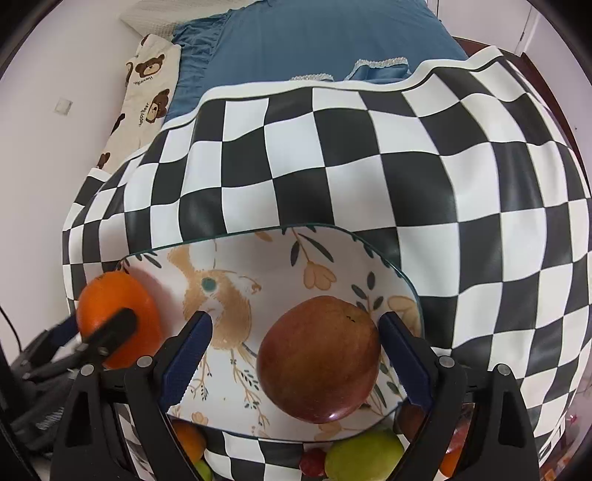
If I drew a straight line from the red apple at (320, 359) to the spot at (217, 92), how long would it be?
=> The distance is about 21.6 cm.
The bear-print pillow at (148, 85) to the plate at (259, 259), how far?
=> Looks like 111.2 cm.
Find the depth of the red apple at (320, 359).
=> The depth is 9.6 cm.
